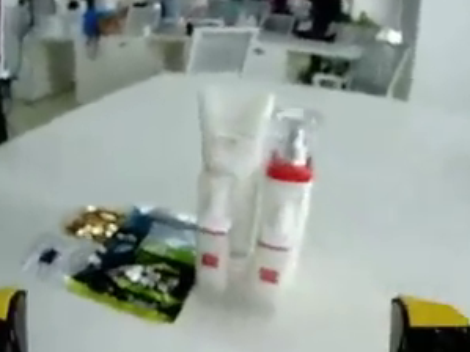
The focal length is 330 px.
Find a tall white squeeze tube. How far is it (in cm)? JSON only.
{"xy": [235, 120], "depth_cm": 25.7}
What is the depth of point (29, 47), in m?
3.177
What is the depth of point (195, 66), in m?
1.911
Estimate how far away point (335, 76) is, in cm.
230.4
